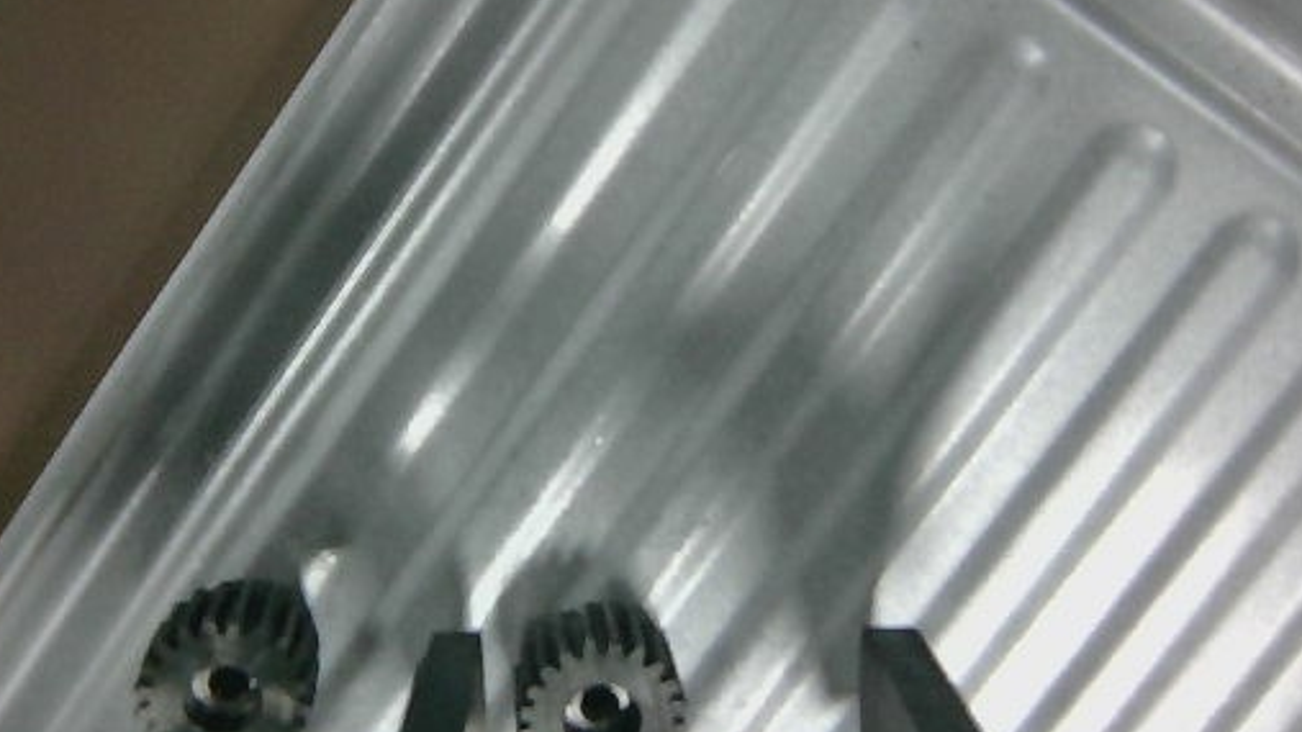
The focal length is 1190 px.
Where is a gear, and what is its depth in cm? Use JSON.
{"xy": [232, 663], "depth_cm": 14.6}
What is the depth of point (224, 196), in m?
0.15
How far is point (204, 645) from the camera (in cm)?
14.5
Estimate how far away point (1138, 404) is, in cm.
15.6
